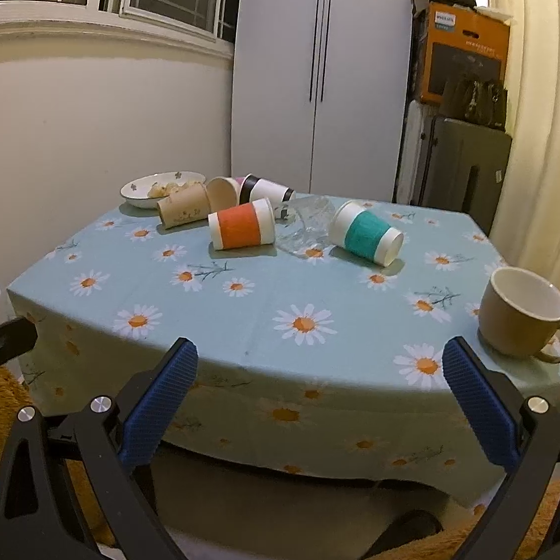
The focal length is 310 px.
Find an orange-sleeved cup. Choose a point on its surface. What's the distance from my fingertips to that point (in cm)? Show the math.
Where the fingertips would meet: at (320, 341), depth ~ 12.9 cm
Orange-sleeved cup: at (242, 224), depth ~ 41.8 cm
Ahead = object depth - fingertip depth = 41.8 - 12.9 = 28.9 cm
Right of the fingertips ~ -10.7 cm
Down from the fingertips ~ -8.2 cm
Distance = sqrt(ahead**2 + right**2 + down**2) = sqrt(28.9**2 + (-10.7)**2 + (-8.2)**2) = 31.9 cm
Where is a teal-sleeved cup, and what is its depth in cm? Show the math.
Pixel: (365, 233)
Opposite edges: (355, 256), (375, 215)
Span in pixels = sqrt((375 - 355)**2 + (256 - 215)**2) = 46 px
True span ~ 6.5 cm
Depth = focal length * true span / span in pixels = 310 * 6.5 / 46 = 43.8 cm
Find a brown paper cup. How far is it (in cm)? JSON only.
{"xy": [183, 206], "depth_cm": 47.9}
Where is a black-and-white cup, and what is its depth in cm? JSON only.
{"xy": [267, 189], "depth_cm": 52.9}
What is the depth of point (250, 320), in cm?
31.3
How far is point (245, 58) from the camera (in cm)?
146.9
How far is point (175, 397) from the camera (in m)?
0.088
